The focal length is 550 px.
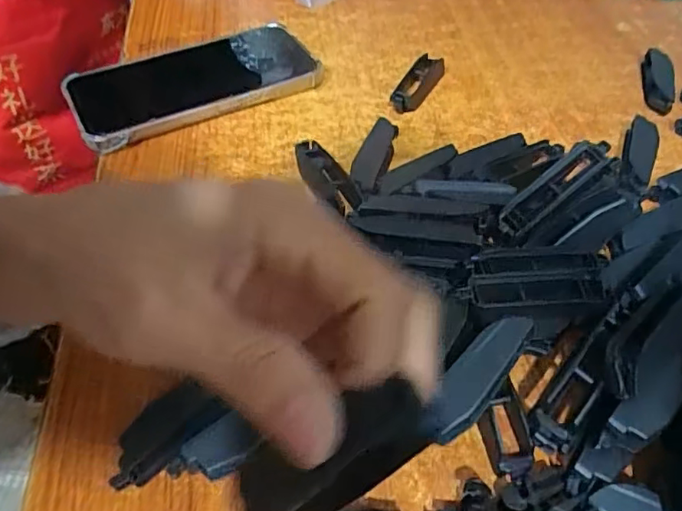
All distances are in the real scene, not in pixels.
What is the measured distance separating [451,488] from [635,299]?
0.395 ft

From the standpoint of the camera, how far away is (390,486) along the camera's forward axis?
0.23 metres

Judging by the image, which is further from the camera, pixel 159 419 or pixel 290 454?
pixel 159 419

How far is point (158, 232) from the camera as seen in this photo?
0.15 meters

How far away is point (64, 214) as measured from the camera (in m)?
0.16

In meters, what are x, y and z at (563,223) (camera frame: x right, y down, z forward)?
(0.116, -0.017, 0.275)

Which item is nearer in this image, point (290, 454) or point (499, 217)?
point (290, 454)

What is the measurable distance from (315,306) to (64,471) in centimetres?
16.2

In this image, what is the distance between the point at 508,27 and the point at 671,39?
0.15 meters

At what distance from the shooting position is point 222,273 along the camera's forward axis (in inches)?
5.62

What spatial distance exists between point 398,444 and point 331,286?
0.04 m

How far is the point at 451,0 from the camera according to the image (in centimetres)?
50.7

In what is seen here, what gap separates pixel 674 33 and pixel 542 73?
15.7cm

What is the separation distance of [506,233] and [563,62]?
0.24 metres

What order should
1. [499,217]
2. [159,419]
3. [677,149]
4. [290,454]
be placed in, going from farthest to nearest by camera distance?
[677,149], [499,217], [159,419], [290,454]

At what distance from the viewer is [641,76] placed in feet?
1.40

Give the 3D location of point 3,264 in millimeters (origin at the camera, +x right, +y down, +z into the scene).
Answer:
(-100, 2, 178)

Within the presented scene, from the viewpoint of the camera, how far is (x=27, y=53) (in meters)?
0.57

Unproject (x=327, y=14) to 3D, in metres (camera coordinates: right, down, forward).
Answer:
(-0.010, -0.210, 0.477)

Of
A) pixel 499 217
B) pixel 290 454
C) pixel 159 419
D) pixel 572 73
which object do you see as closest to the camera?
pixel 290 454

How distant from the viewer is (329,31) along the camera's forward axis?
1.536 ft

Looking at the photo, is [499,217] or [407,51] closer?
[499,217]

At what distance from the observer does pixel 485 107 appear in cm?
40.1
